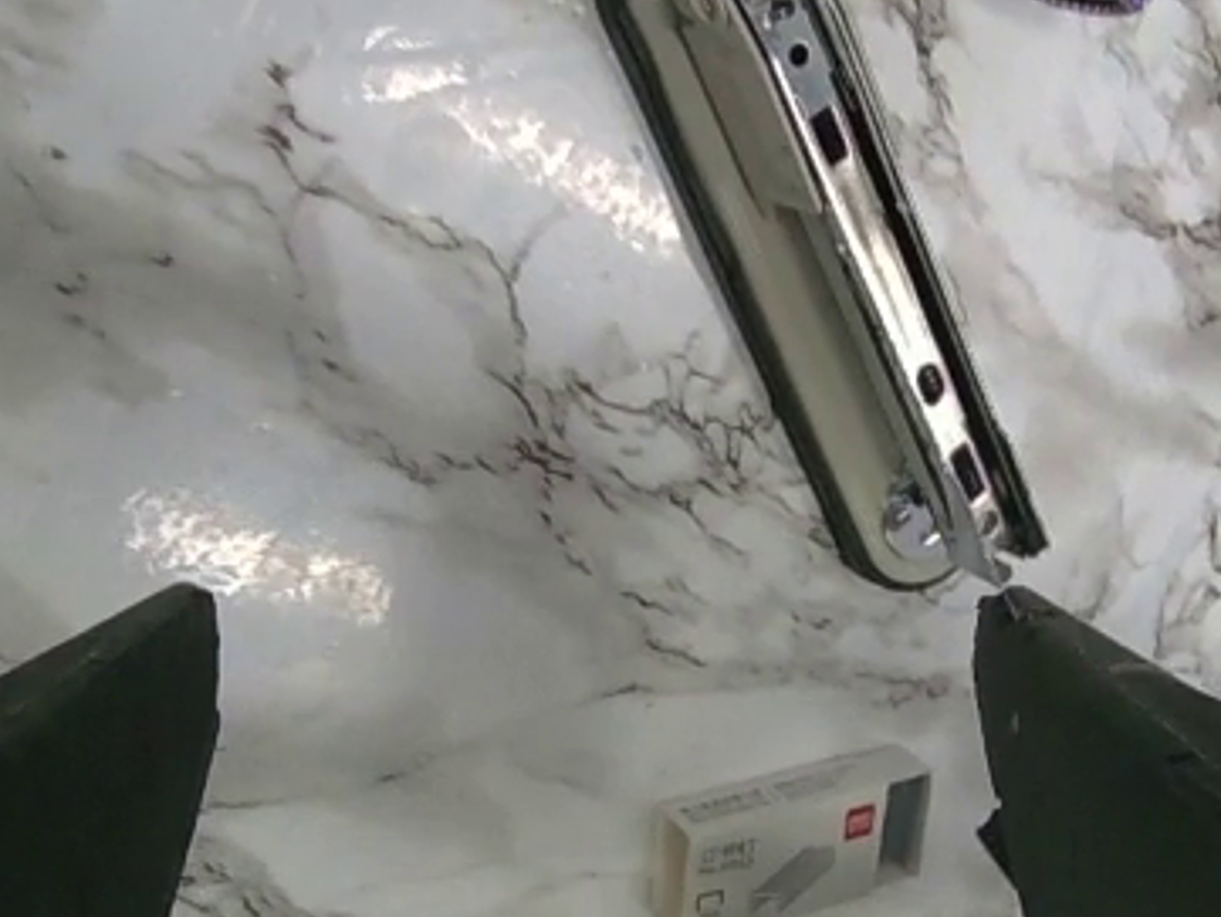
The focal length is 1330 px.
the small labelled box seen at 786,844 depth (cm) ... 30.0
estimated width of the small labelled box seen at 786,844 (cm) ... 3.4
